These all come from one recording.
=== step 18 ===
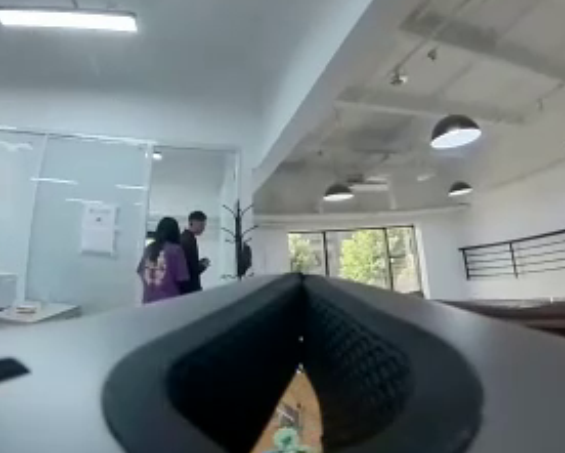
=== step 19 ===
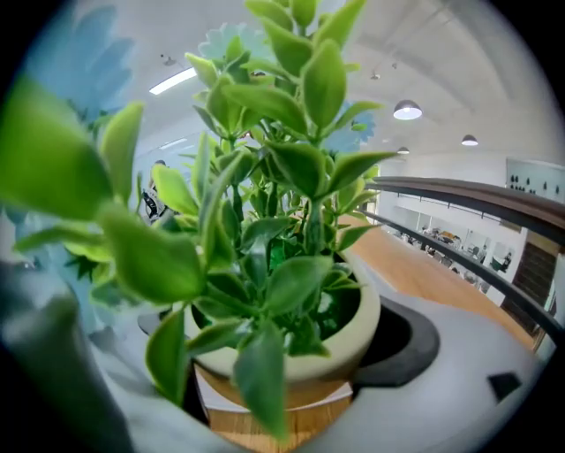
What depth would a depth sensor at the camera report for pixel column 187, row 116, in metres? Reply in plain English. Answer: Approximately 2.32m.
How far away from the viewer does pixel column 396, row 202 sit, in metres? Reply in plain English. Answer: Pixel column 396, row 202 sits about 6.14m away.
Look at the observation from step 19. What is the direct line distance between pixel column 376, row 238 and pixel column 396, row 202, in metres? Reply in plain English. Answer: Straight line: 8.46m.
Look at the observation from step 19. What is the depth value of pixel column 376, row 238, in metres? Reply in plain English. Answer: 0.44m from the camera.
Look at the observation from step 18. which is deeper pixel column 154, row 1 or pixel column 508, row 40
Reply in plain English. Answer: Farther: pixel column 508, row 40
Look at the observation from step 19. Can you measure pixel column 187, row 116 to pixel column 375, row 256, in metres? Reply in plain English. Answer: Around 4.18m.
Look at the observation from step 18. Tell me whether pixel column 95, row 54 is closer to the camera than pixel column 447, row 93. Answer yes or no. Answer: Yes.
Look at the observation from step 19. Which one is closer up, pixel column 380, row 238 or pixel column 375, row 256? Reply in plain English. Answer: Pixel column 375, row 256 sits closer.
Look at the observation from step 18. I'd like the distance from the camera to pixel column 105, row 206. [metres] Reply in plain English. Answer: 2.99m or so.
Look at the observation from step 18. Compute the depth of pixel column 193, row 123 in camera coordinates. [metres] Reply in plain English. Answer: Approximately 3.29m.
